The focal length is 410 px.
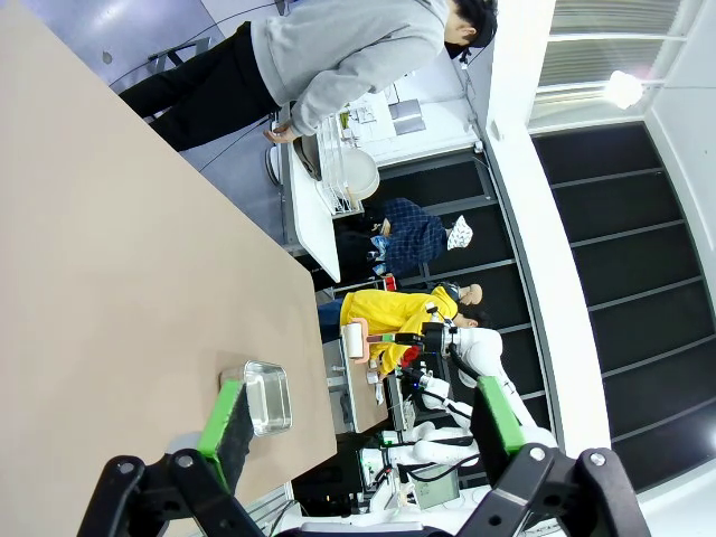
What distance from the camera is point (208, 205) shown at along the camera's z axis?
721 mm

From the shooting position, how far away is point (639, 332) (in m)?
3.97

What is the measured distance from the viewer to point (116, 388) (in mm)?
394

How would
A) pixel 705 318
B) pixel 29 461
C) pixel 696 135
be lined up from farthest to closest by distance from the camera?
pixel 705 318 → pixel 696 135 → pixel 29 461

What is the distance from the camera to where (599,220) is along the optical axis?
14.724 feet

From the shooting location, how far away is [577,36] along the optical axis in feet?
11.59

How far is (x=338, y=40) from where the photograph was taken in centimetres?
104.1

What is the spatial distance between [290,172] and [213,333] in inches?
36.89

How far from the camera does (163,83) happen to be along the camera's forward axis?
1.19 meters

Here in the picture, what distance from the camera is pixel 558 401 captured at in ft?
13.36

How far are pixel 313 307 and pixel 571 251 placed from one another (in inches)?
168.64

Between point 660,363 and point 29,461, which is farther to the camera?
point 660,363

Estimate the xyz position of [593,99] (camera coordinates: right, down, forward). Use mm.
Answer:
(3267, -2427, 4593)

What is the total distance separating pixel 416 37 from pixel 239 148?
240.0cm

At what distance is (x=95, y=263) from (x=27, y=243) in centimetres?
10.4

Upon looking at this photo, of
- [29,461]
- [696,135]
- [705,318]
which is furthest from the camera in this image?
[705,318]

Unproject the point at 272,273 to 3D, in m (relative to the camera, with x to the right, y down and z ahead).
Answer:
(-0.208, -0.003, 0.989)

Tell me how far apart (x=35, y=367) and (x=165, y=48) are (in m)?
2.42

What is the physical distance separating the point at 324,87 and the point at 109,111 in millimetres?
746

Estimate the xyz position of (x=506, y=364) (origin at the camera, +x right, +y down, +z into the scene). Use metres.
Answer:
(1.809, 1.084, 4.633)

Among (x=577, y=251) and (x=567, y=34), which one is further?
(x=577, y=251)

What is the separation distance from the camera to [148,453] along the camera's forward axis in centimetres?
41.1

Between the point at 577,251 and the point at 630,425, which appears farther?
the point at 577,251
